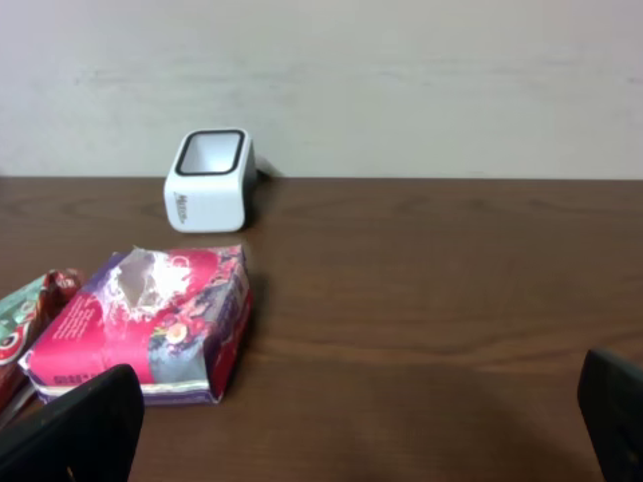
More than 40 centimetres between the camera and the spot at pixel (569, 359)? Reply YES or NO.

NO.

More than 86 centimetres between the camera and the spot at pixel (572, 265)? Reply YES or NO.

NO.

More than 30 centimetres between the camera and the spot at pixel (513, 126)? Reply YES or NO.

YES.

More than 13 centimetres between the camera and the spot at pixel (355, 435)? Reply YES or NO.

YES.

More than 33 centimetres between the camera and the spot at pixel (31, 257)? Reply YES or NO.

YES.

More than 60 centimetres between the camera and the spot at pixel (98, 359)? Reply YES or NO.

NO.

